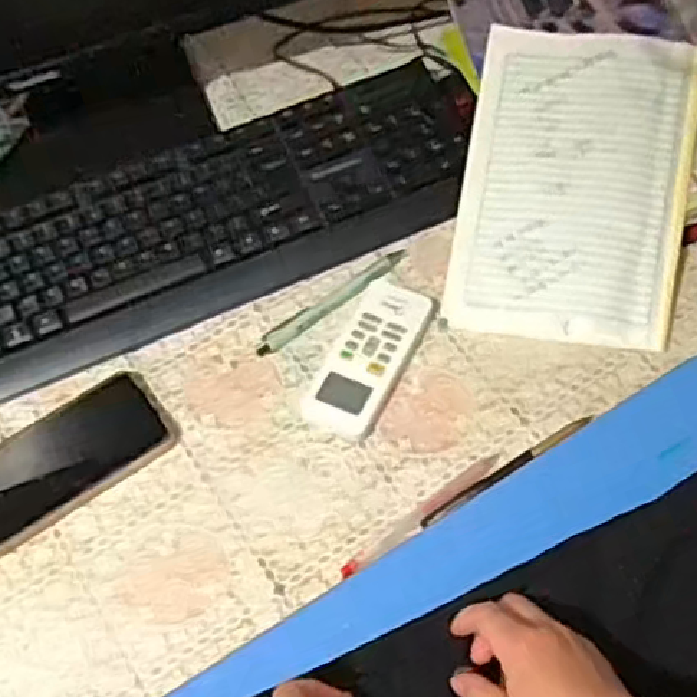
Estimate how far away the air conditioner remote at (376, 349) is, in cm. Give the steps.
Edges: (408, 288), (326, 432)
Physical span ≈ 12.7 cm
Apparent span = √((408 − 326)² + (432 − 288)²) = 166 px
Focal length ≈ 880 px
Distance from the camera = focal length × physical span / apparent span = 880 × 12.7 / 166 = 67.3 cm
